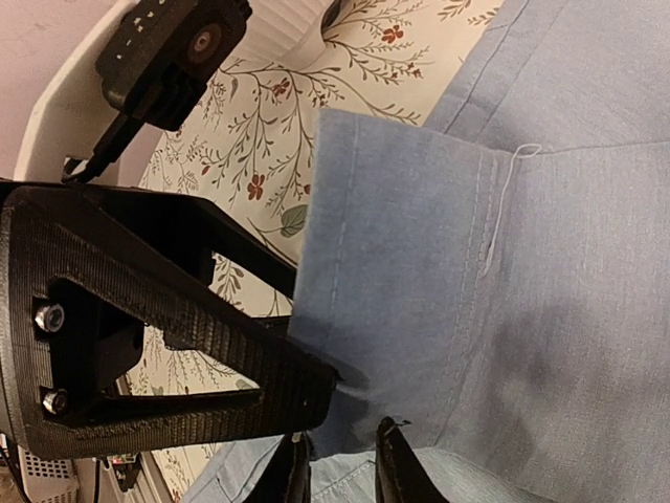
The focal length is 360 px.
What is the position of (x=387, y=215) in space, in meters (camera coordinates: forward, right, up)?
(0.077, 0.011, 0.007)

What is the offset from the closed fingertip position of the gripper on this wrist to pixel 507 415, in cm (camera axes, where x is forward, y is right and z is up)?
(0.8, 5.6, -0.3)

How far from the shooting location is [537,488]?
0.09m

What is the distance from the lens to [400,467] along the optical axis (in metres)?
0.07

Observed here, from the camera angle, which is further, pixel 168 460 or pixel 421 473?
pixel 168 460

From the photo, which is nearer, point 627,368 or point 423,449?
point 627,368

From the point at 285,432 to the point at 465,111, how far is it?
13.6cm

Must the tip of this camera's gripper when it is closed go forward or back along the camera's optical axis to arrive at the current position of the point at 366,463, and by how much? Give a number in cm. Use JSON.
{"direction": "forward", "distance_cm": 3.5}

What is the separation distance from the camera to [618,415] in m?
0.08

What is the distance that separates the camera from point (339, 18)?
0.21 meters

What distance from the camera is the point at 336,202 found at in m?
0.07

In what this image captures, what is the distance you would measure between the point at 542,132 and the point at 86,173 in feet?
0.53

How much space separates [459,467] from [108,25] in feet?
0.60

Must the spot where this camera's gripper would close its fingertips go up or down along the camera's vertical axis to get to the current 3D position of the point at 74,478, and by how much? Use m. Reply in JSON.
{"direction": "down", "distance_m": 0.347}

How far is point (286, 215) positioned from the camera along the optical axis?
0.20 m

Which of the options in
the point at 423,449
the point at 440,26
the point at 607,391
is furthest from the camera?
the point at 440,26

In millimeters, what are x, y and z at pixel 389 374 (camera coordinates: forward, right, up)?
(93, 15, -34)

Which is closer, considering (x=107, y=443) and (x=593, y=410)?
(x=107, y=443)

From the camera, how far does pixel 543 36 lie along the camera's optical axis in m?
0.12

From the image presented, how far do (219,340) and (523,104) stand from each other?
0.441 ft

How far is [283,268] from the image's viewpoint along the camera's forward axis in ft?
0.44

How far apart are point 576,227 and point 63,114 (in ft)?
0.54

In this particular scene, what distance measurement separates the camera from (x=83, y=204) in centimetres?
6.6

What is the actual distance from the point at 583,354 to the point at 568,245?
35 millimetres

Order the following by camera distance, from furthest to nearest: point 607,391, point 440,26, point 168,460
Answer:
point 168,460 > point 440,26 > point 607,391

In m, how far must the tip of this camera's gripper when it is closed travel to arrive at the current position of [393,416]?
0.02

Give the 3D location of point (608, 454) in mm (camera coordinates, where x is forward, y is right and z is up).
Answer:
(77, 86, -64)
